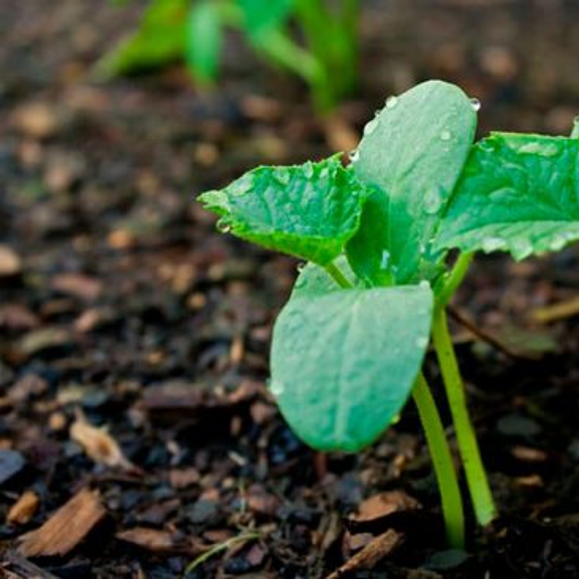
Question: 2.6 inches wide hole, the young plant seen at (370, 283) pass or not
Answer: Yes.

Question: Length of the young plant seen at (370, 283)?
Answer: Approx. 3.2 inches.

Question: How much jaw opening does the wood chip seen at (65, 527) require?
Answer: Approx. 0.3 inches.

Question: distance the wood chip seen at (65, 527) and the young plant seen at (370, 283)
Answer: Approx. 3.7 inches.

